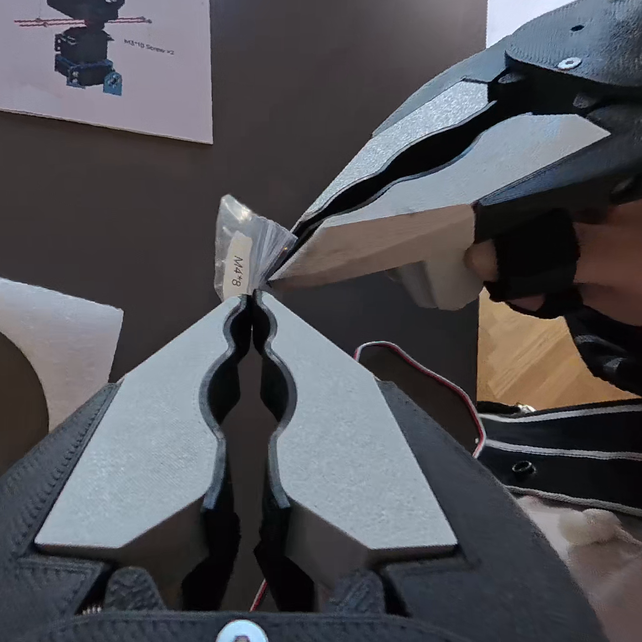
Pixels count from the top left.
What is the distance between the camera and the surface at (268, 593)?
0.161 m
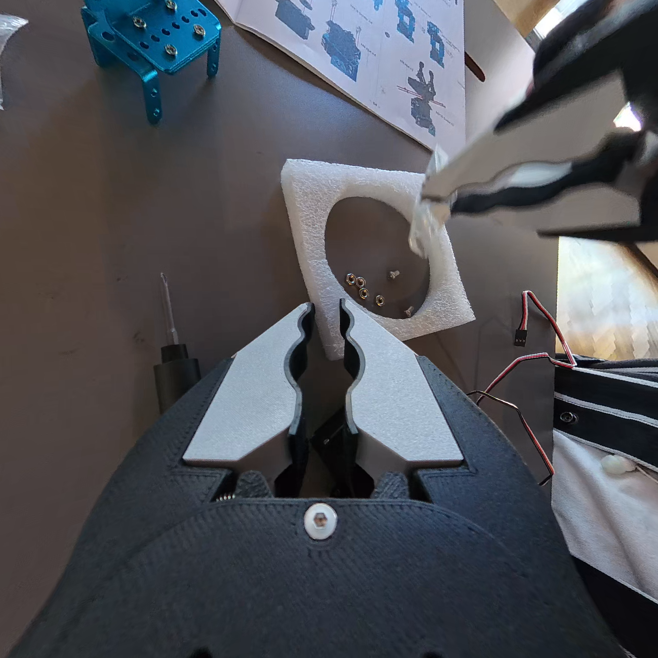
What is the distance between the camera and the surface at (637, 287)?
3.296 m
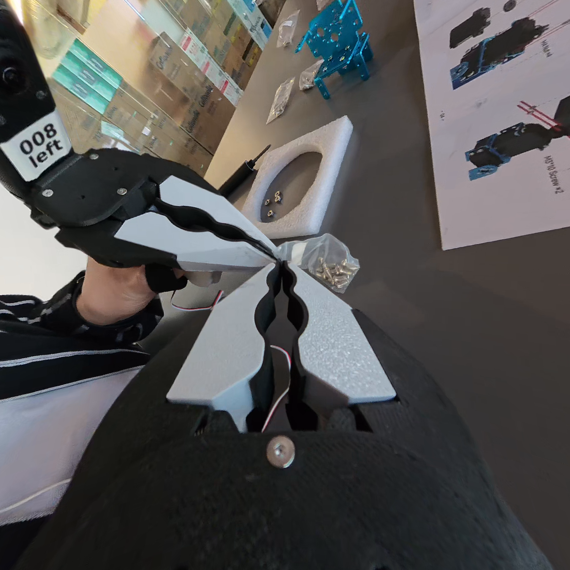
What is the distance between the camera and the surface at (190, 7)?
2.418 m
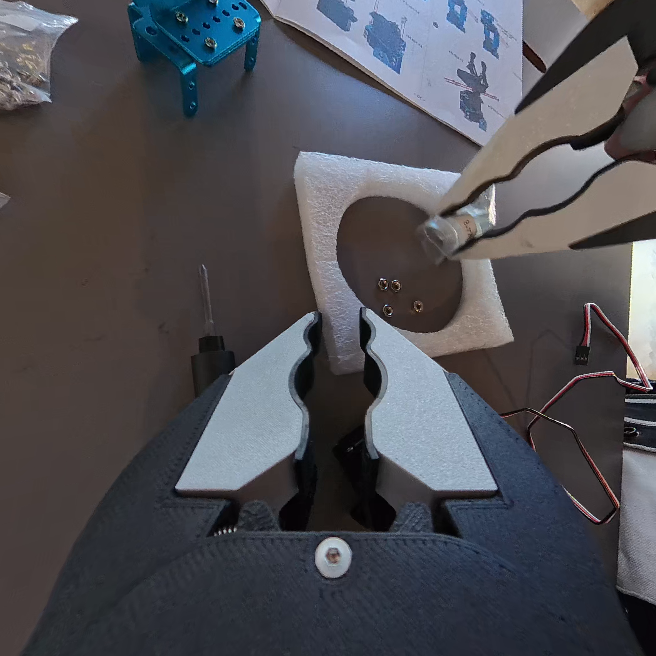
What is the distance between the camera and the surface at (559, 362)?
0.218 m
